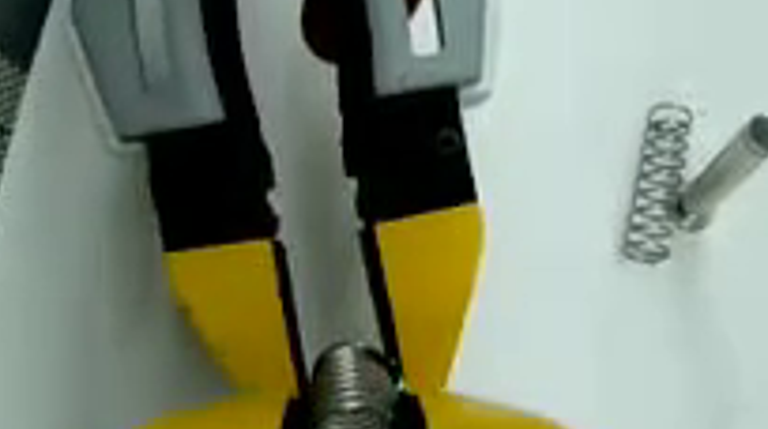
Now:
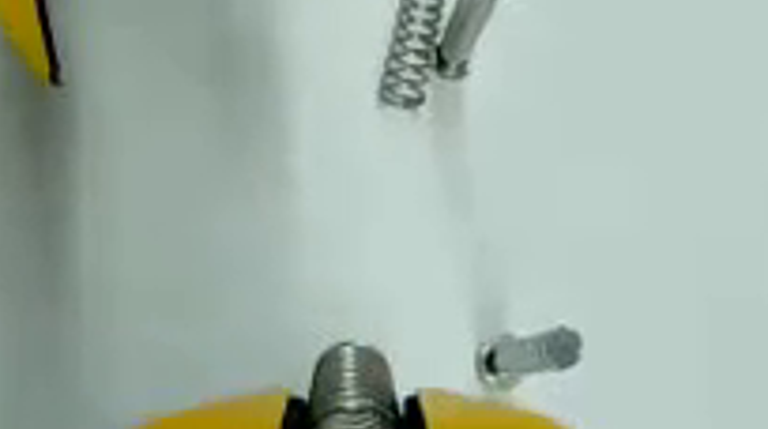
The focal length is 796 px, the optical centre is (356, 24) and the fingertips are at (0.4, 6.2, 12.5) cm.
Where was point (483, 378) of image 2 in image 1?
out of view
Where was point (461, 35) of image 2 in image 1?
[713, 188]
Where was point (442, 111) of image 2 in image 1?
[683, 266]
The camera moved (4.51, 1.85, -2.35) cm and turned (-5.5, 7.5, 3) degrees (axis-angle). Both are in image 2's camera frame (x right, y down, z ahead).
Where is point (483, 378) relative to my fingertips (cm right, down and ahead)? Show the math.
Match in image 1: out of view, so can't triangulate
Depth by eye ~ 22.6 cm
Right of the camera ~ 3.9 cm
Down from the camera ~ 10.9 cm
Offset = (right, down, depth) - fingertips = (3.9, 10.9, 22.6) - (0.4, 6.2, 12.5) = (3.5, 4.7, 10.1) cm
Would closing now pinch that exact spot? no
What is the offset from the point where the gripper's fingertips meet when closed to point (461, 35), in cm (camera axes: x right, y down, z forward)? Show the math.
Match in image 1: (713, 188)
Lens distortion: too large to triangulate
Depth by eye ~ 25.1 cm
Right of the camera = (x - centre x) * depth / focal length = (461 - 356) * 25.1 / 796 = 3.3 cm
Down from the camera = (y - centre y) * depth / focal length = (35 - 24) * 25.1 / 796 = 0.3 cm
Offset = (right, down, depth) - fingertips = (3.3, 0.3, 25.1) - (0.4, 6.2, 12.5) = (2.9, -5.9, 12.6) cm
Would closing now pinch that exact spot? no
